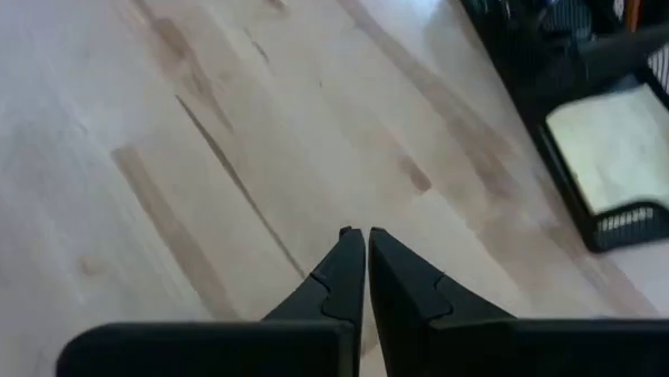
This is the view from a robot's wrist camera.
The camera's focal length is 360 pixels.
Q: Checking: how far is the spot at pixel (267,297) from my camera right now? Round it. Say it as you would aloud.
A: Seventeen centimetres
Q: Check whether the distance from the camera to the spot at pixel (426,300) is below 10 centimetres. Write 1 for yes and 0 for no.
A: 1
Q: So which is further, the spot at pixel (442,305) or the spot at pixel (522,290)?
A: The spot at pixel (522,290)
Q: What's the camera depth reading for the spot at pixel (582,161)? Round it. Say it as you would aloud.
A: Twenty-one centimetres
